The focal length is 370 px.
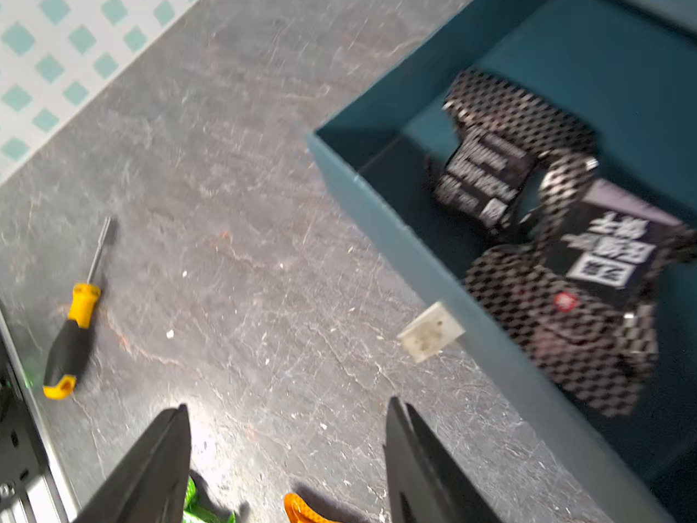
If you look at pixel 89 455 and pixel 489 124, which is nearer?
pixel 489 124

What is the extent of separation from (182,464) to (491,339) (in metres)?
0.108

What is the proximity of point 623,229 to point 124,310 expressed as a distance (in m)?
0.409

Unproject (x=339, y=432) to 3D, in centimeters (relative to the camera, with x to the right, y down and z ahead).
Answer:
(-1.1, 13.3, 32.8)

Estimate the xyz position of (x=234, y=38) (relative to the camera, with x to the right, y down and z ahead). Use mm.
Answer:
(-153, -279, 456)

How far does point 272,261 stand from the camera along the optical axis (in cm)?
37.2

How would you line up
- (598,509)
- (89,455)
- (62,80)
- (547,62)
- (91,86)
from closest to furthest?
(547,62)
(598,509)
(89,455)
(62,80)
(91,86)

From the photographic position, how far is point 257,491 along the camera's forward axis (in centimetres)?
32.0

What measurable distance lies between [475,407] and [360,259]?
0.146m

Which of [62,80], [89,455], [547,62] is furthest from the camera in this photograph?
[62,80]

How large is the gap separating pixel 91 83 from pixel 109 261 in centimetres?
29.6

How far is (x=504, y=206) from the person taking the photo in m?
0.191

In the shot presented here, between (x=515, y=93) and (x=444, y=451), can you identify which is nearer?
(x=444, y=451)

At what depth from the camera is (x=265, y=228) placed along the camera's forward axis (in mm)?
382

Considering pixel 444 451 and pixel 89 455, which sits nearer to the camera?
pixel 444 451

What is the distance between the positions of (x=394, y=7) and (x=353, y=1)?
5.4 cm

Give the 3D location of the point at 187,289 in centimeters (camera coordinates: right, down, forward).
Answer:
(-17.2, 2.8, 37.1)

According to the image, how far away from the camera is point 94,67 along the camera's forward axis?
1.562ft

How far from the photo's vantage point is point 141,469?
0.224ft

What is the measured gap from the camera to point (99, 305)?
374 mm

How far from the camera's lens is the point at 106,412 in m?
0.344

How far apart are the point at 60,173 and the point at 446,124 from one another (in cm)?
48.4

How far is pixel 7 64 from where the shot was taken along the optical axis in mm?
392
